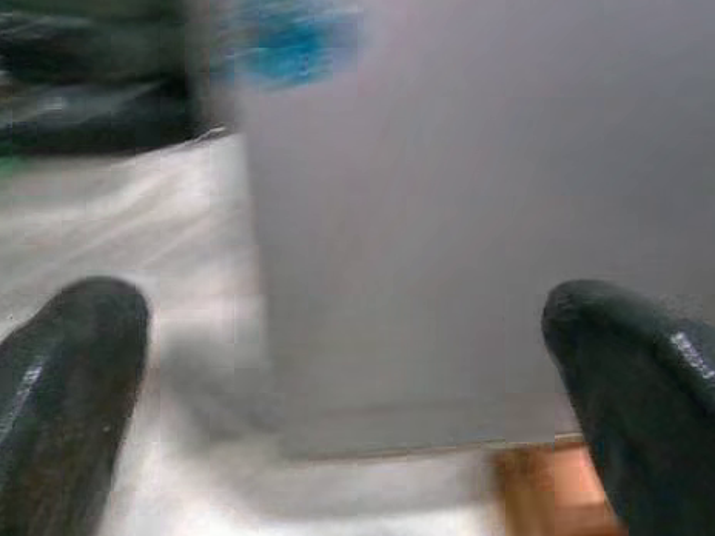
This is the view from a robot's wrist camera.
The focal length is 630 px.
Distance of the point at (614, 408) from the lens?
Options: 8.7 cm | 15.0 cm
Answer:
8.7 cm
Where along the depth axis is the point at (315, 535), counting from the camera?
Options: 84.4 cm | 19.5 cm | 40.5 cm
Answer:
84.4 cm
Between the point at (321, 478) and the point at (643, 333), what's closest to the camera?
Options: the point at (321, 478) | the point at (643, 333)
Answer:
the point at (643, 333)
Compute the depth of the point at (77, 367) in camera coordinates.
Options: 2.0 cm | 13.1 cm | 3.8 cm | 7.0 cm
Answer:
7.0 cm
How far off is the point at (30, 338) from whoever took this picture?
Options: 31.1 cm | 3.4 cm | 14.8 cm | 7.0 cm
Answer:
7.0 cm
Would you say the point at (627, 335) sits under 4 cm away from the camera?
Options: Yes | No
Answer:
No
